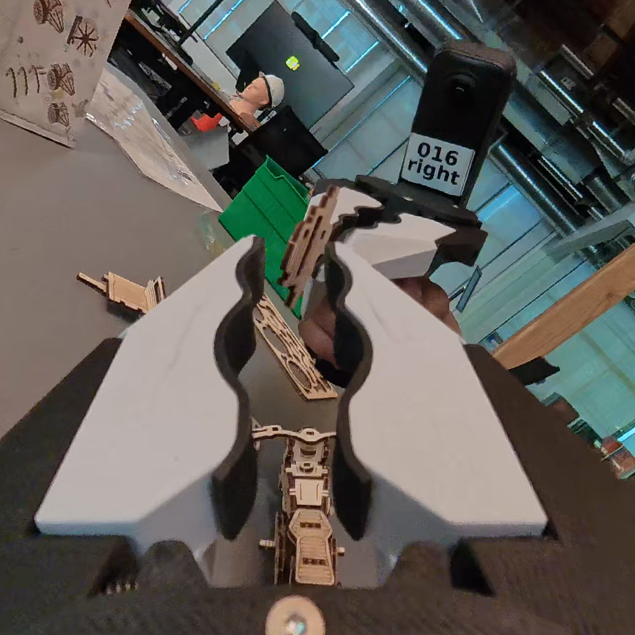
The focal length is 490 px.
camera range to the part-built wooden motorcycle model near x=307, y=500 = 23 cm
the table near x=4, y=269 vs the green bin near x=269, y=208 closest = The table
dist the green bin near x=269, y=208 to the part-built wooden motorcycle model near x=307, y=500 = 44 cm
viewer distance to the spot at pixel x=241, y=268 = 12 cm
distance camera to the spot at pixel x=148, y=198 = 47 cm
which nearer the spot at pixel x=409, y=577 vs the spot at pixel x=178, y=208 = The spot at pixel x=409, y=577
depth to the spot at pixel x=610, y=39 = 382 cm
